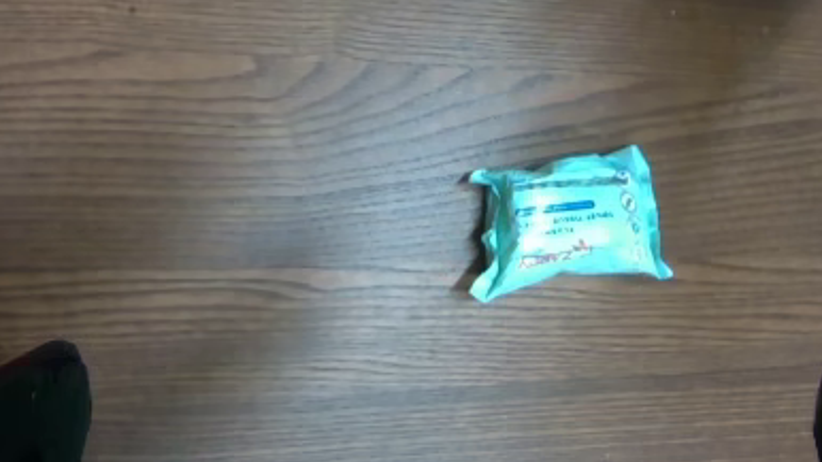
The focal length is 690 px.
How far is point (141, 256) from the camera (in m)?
0.378
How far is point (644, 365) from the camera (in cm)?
43.7
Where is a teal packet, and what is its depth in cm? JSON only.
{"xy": [573, 222], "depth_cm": 39.1}
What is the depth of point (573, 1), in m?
0.463
